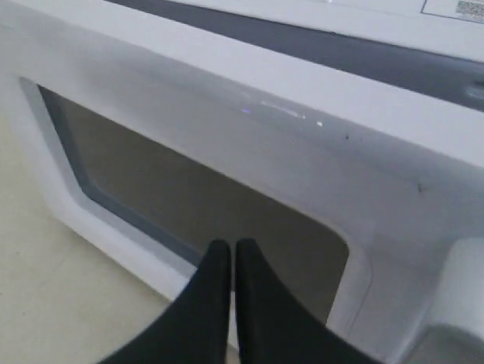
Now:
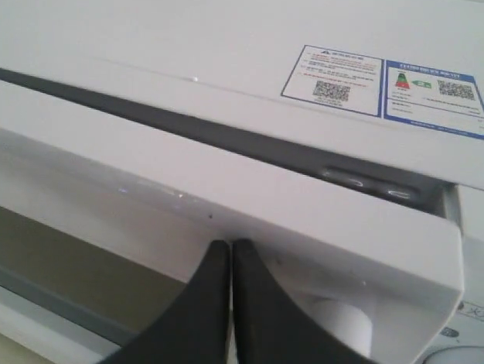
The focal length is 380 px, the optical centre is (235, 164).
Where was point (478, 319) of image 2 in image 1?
out of view
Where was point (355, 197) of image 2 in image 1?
out of view
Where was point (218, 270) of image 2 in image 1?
on the gripper
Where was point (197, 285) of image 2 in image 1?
on the gripper
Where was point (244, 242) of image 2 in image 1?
on the gripper
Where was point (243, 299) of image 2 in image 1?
on the gripper
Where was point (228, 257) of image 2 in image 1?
on the gripper
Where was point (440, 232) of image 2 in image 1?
out of view
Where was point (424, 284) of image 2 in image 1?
out of view
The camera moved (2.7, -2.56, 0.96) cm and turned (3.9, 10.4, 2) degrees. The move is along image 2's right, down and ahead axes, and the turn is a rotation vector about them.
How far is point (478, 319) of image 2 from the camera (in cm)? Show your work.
Same point in image 1: out of view, so can't triangulate
Depth by eye ≈ 13.4 cm
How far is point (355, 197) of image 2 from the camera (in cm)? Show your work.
Same point in image 1: out of view, so can't triangulate
Depth by eye ≈ 11.8 cm
